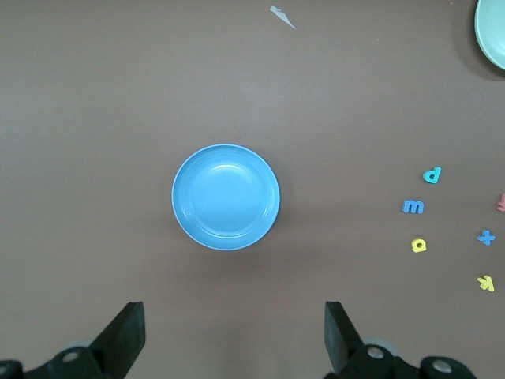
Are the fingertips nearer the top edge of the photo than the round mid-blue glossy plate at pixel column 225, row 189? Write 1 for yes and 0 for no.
0

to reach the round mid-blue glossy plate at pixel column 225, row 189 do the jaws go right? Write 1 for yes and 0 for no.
0

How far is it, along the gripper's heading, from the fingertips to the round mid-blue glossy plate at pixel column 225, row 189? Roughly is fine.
42 cm

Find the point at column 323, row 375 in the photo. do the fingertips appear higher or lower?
higher

